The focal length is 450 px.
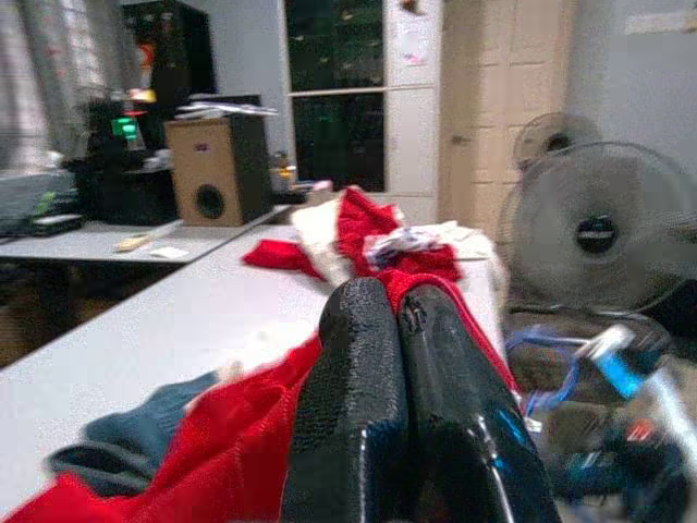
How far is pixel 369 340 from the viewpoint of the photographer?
0.068 m

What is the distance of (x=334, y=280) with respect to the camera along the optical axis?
85.3cm

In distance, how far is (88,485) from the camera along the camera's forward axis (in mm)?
313

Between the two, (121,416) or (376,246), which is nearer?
(121,416)

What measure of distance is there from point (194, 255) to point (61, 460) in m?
0.825

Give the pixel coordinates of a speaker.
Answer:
(219, 170)

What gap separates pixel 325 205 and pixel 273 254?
0.575ft

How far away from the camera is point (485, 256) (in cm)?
102.6

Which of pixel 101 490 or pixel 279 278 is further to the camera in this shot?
pixel 279 278

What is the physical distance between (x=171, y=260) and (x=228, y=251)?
139 millimetres

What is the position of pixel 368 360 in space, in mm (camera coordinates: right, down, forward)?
(2, 14, 64)

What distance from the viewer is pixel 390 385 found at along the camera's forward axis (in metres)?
0.061

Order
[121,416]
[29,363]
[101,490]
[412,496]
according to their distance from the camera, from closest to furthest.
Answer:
[412,496] < [101,490] < [121,416] < [29,363]

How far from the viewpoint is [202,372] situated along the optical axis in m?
0.605

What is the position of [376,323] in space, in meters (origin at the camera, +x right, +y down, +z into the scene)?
(0.004, 0.010, 0.073)

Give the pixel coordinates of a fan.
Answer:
[595, 229]

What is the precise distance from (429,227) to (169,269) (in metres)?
0.666

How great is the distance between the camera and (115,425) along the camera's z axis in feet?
1.399

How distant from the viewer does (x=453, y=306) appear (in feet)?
0.266
